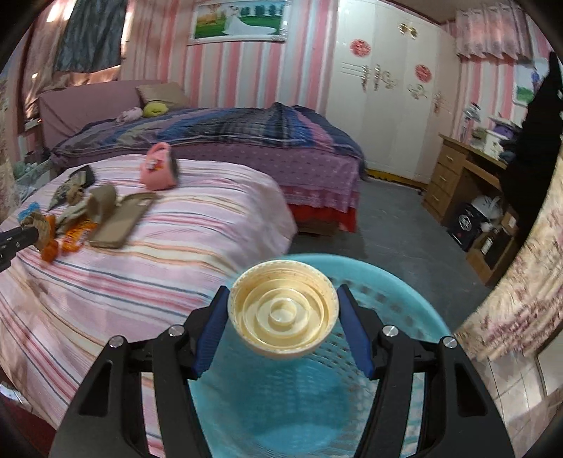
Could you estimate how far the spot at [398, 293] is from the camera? About 21.3 centimeters.
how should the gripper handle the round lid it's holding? Grip it gently by opposite edges and keep it level so it doesn't slip or bend.
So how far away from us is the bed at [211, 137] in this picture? About 84.2 centimeters.
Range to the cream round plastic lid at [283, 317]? About 11.5 centimeters.
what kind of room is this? It's a bedroom with striped pink walls and a grey floor.
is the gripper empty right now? No, it's holding something round.
